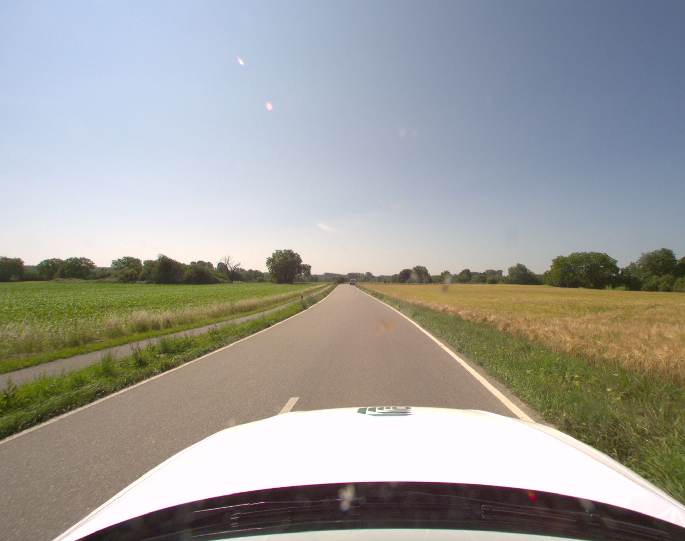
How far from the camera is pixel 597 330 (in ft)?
22.9

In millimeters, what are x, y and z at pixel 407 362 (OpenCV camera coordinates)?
(1307, 1810, 6373)

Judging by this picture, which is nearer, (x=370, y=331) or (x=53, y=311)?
(x=370, y=331)

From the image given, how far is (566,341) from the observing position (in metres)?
6.46

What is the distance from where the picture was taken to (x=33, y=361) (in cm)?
863

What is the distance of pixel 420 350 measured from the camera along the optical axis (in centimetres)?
740

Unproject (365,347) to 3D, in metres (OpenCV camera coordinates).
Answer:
(0.62, 1.90, 8.20)

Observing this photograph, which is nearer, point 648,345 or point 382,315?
point 648,345

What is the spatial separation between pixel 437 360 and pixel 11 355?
34.3 ft

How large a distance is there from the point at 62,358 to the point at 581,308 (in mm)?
24490

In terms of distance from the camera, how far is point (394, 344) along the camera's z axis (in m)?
8.40

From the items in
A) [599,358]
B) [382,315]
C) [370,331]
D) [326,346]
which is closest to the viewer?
[599,358]

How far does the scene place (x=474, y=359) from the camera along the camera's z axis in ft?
20.1

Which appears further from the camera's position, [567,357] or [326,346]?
[326,346]

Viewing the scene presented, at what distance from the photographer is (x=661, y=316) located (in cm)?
1128

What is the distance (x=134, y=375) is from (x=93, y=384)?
57 centimetres

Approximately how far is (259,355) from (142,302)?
38.7m

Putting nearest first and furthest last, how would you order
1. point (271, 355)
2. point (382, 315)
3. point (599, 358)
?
point (599, 358), point (271, 355), point (382, 315)

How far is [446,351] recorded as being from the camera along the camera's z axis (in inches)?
281

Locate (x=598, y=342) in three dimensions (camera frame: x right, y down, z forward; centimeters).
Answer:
(494, 137, 577)

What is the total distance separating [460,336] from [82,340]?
11278 mm

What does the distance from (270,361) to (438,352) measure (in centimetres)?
366

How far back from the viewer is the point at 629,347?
5.03 meters
